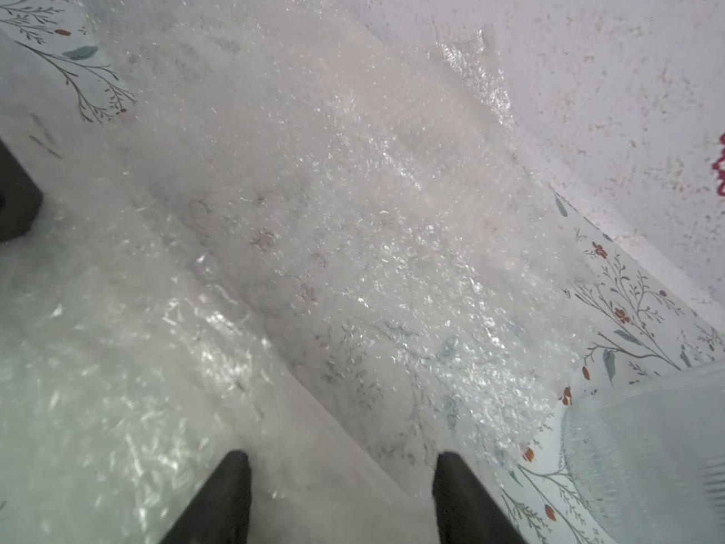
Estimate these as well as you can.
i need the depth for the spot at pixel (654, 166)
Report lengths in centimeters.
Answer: Roughly 41.4 centimeters.
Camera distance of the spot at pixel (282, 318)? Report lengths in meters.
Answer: The spot at pixel (282, 318) sits about 0.222 meters away.
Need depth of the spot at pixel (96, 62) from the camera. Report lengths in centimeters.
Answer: Its depth is about 26.7 centimeters.
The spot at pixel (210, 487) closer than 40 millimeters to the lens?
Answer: No
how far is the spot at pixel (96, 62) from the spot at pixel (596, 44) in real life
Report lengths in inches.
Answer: It comes to 18.1 inches.
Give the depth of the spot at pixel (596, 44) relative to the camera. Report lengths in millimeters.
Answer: It's about 388 millimeters away.
